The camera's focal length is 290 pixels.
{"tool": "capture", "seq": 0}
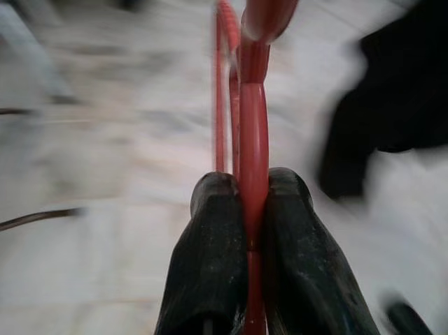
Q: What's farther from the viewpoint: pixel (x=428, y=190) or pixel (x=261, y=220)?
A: pixel (x=428, y=190)
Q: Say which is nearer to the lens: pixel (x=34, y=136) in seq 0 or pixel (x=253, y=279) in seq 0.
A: pixel (x=253, y=279) in seq 0
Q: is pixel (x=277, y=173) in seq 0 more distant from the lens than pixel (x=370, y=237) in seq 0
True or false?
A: false
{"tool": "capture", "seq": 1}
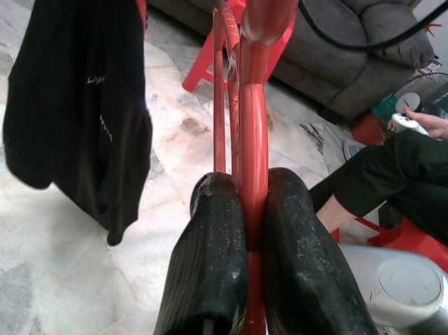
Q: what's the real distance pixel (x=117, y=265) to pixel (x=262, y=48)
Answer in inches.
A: 32.6 inches
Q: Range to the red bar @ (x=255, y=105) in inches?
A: 3.2 inches
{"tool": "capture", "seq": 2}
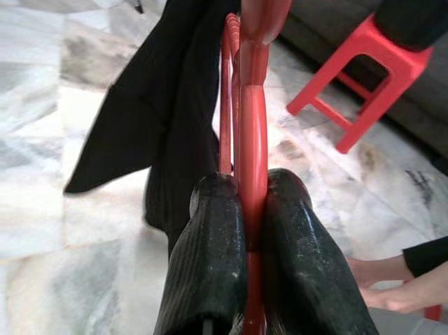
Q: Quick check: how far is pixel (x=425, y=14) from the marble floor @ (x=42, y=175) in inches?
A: 48.7 inches
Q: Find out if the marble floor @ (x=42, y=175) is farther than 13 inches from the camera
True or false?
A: true
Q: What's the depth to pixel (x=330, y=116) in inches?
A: 47.3 inches
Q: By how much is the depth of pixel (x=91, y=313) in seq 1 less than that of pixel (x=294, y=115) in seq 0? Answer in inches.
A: 9.6 inches
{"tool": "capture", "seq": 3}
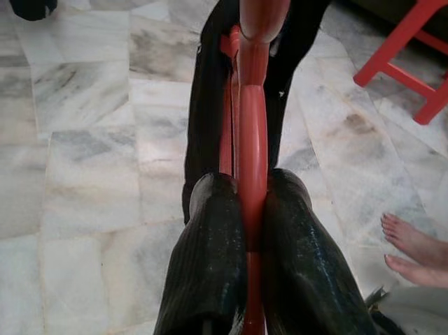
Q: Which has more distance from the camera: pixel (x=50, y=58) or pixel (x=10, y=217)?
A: pixel (x=50, y=58)
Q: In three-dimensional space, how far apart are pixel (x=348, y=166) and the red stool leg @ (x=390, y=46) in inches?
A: 18.6 inches
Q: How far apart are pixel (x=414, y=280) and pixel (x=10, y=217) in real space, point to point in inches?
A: 45.6 inches
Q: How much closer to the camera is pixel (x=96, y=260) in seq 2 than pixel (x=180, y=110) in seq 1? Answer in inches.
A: 19.3 inches
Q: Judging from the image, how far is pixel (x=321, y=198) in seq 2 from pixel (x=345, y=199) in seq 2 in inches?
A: 4.7 inches
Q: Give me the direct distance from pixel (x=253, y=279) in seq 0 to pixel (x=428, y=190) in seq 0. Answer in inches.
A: 38.2 inches
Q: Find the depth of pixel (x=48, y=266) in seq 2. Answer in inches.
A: 26.9 inches
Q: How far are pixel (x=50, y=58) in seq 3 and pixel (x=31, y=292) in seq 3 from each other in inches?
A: 32.2 inches
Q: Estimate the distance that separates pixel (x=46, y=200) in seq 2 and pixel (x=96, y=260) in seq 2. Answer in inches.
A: 8.4 inches
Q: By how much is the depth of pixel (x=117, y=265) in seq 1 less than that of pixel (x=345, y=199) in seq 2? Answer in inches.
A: 14.1 inches
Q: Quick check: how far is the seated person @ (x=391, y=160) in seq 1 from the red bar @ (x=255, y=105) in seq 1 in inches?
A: 30.9 inches
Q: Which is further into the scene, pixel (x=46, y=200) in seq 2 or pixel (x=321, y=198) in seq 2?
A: pixel (x=321, y=198) in seq 2
